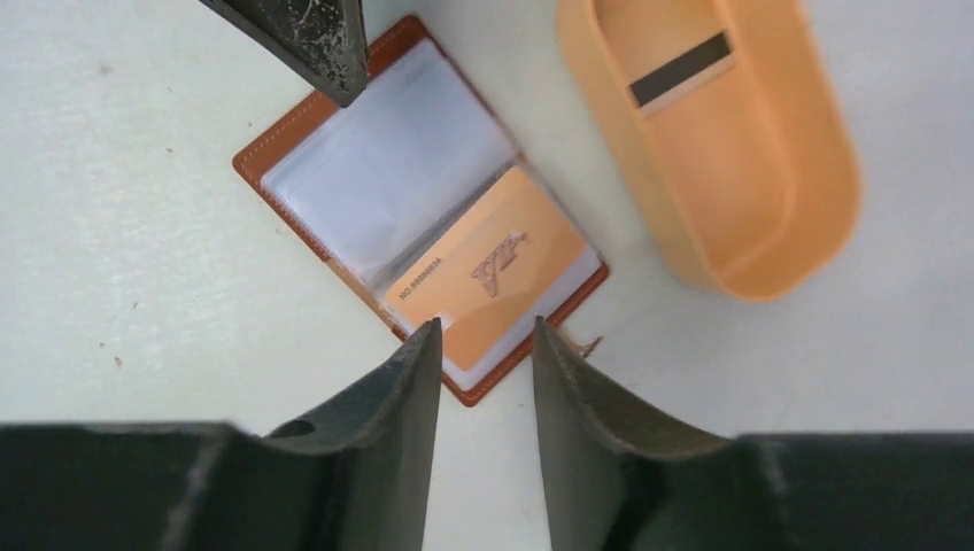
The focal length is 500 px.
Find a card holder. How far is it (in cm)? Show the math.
Pixel: (380, 175)
Edge pixels: (348, 286), (512, 141)
Apparent size = sqrt((512 - 348)^2 + (286 - 141)^2) = 219 px
True size: about 10.0 cm
Depth = focal length * true size / apparent size = 500 * 10.0 / 219 = 22.8 cm
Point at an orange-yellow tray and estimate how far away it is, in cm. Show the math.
Pixel: (698, 69)
Edge pixels: (619, 166), (830, 90)
Apparent size = sqrt((830 - 619)^2 + (166 - 90)^2) = 224 px
True size: about 11.0 cm
Depth = focal length * true size / apparent size = 500 * 11.0 / 224 = 24.6 cm
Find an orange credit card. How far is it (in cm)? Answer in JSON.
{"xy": [509, 263], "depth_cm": 23.2}
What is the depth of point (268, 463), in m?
0.035
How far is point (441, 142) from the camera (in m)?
0.221
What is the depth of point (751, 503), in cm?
3.0
